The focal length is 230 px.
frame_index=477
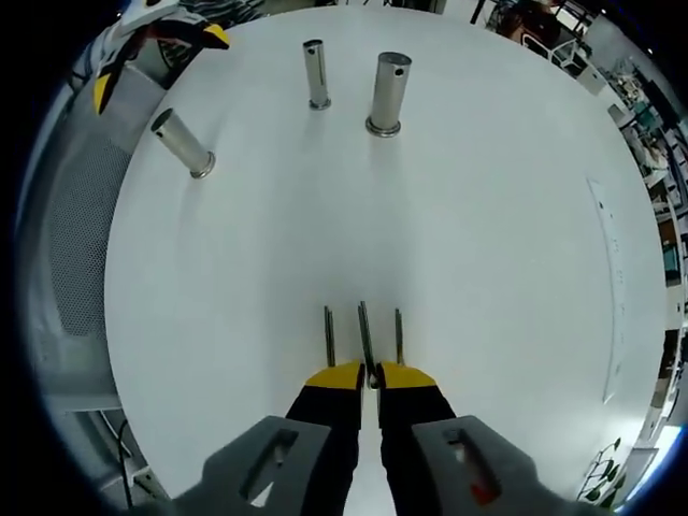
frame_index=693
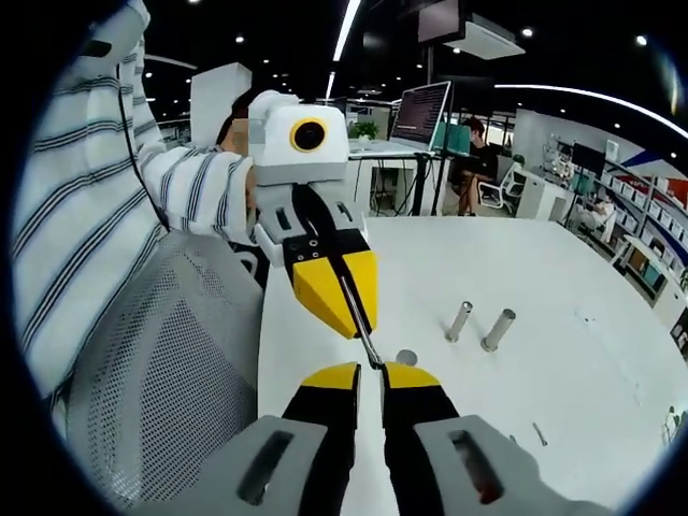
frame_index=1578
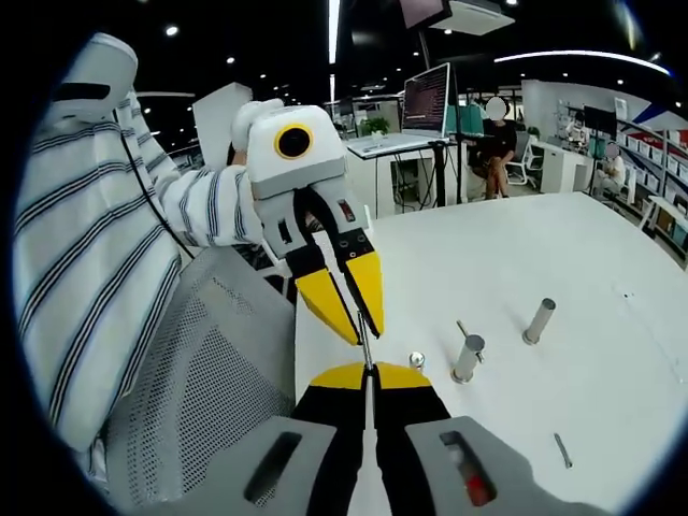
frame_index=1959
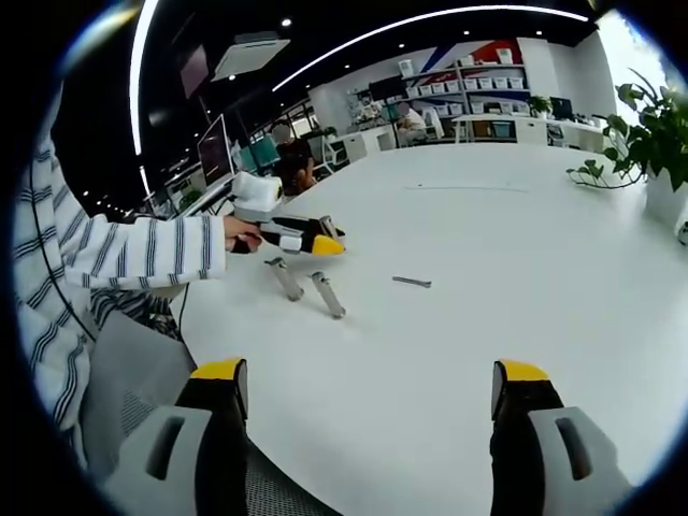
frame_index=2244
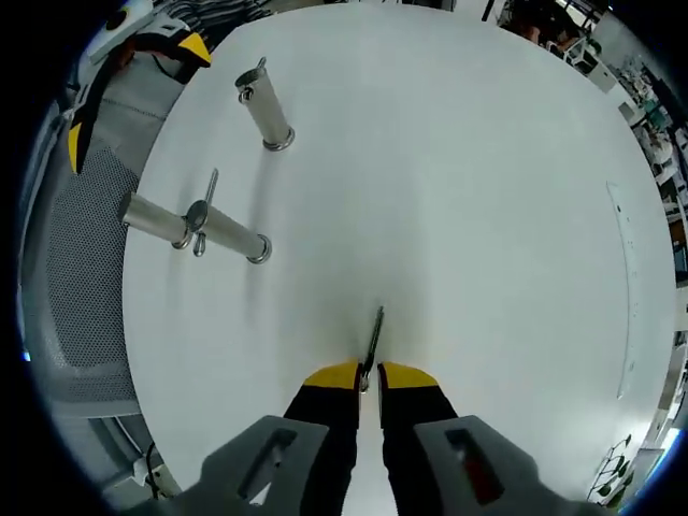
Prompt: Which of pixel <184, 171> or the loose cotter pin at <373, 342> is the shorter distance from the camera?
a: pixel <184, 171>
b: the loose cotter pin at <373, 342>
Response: b

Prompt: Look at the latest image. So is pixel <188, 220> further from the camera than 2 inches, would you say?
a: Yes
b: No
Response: a

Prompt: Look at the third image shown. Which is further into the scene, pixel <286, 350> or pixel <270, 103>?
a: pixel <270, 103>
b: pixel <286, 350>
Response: b

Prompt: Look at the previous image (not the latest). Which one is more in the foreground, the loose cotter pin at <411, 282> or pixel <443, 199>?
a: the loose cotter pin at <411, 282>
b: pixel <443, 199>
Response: a

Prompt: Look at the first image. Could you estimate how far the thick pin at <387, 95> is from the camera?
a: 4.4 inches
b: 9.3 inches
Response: a

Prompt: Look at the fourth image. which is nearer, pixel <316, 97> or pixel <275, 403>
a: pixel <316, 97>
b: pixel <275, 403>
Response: b

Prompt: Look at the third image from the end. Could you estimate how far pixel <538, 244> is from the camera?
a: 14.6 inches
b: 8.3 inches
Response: a

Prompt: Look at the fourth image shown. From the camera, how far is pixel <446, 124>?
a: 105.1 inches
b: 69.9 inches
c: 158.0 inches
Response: c

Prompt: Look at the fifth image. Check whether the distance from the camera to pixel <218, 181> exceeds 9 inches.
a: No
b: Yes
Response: a

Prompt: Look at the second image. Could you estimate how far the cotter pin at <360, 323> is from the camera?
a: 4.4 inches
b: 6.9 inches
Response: a

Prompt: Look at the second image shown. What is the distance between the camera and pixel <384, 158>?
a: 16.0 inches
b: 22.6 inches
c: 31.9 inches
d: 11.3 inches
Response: b

